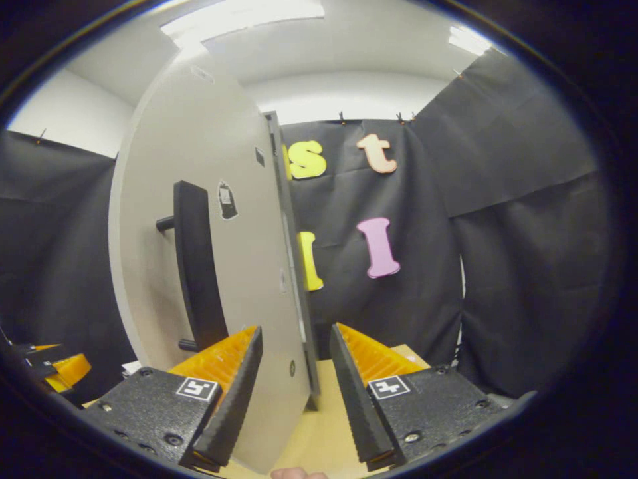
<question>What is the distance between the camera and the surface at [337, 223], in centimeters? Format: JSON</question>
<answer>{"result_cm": 102.1}</answer>
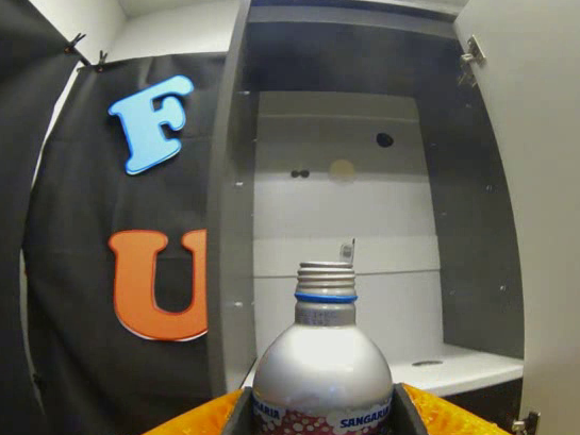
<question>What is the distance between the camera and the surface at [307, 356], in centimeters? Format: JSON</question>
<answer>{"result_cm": 11.1}</answer>
